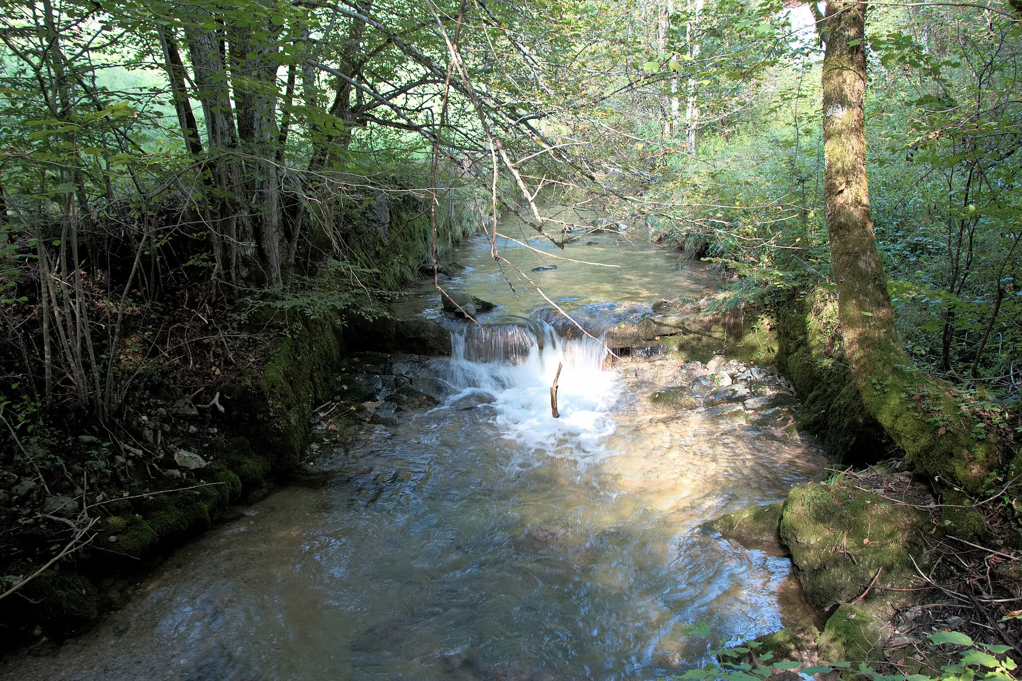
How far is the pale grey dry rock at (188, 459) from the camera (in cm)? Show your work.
Endpoints: (174, 455), (206, 465)
Actual span ≈ 33.2 cm
Span in the image = √((206 - 174)² + (465 - 455)²) = 34 px
Focal length ≈ 540 px
Distance from the camera = focal length · actual span / span in the image = 540 · 33.2 / 34 = 527.3 cm
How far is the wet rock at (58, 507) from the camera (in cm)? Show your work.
Endpoints: (45, 502), (78, 509)
Actual span ≈ 27.2 cm
Span in the image = √((78 - 45)² + (509 - 502)²) = 34 px
Distance from the camera = focal length · actual span / span in the image = 540 · 27.2 / 34 = 432.0 cm
